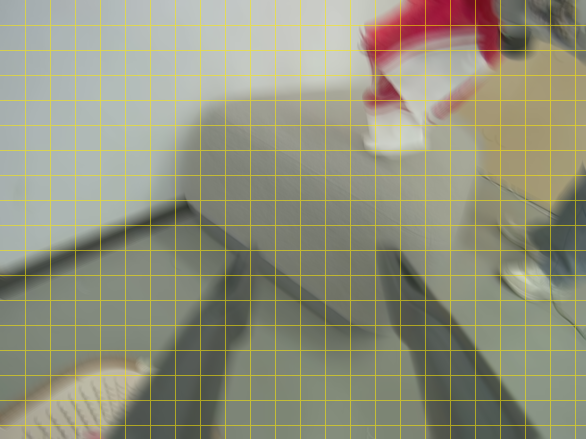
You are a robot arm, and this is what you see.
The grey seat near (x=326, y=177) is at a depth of 50 cm.
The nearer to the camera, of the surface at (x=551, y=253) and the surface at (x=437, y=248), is the surface at (x=437, y=248).
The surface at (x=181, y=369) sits 6 cm from the camera.
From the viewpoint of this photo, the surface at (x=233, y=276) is 9 cm away.
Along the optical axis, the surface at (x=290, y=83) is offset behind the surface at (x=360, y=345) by 20 cm.
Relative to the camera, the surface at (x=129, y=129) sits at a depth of 57 cm.
